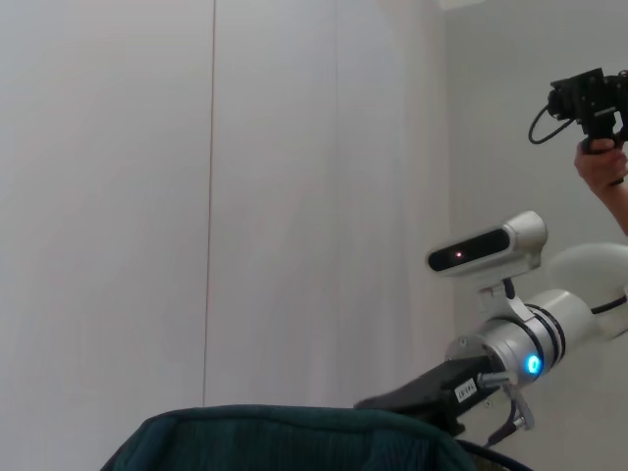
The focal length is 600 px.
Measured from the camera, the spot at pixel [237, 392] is twenty-eight inches away.
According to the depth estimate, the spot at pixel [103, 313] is twenty-two inches from the camera.
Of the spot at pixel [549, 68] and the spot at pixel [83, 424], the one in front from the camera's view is the spot at pixel [83, 424].
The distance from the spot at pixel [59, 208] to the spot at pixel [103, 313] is four inches.
